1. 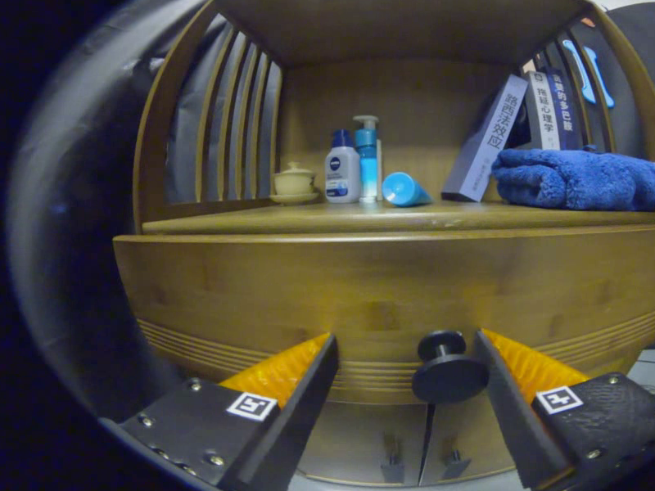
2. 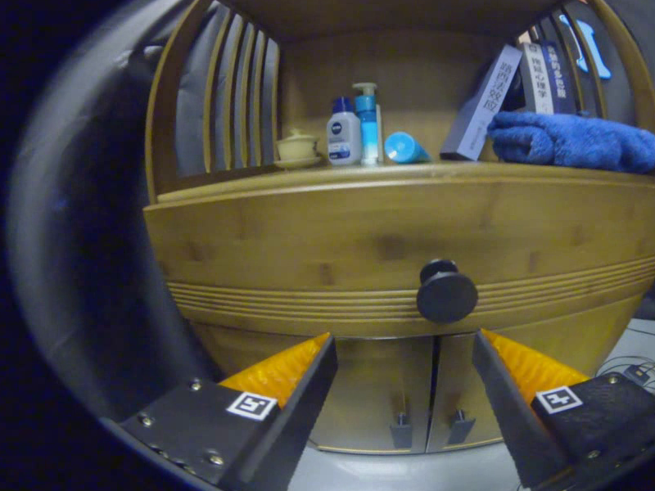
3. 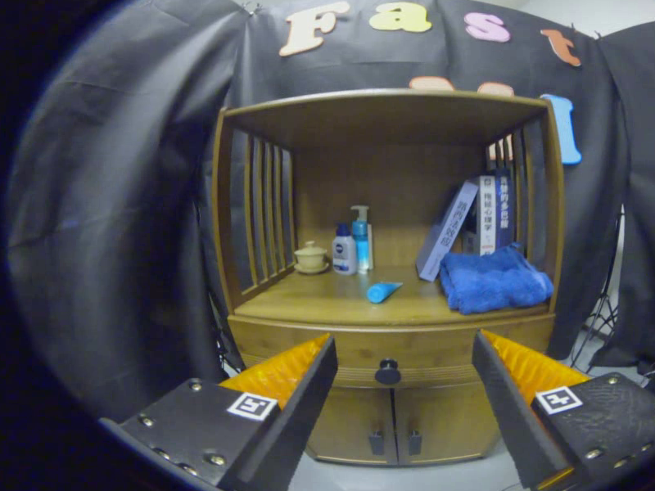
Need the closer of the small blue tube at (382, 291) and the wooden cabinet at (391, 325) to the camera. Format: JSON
{"answer": "wooden cabinet"}
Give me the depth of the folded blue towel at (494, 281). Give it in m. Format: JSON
{"answer_m": 0.331}
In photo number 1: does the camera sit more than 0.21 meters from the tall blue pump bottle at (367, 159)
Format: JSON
{"answer": true}
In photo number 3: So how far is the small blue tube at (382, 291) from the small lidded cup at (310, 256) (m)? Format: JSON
{"answer_m": 0.245}
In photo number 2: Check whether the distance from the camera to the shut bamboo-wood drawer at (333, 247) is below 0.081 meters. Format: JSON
{"answer": false}
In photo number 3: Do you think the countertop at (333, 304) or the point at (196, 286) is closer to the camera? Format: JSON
{"answer": "countertop at (333, 304)"}
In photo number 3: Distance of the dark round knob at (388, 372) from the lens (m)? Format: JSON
{"answer_m": 0.339}
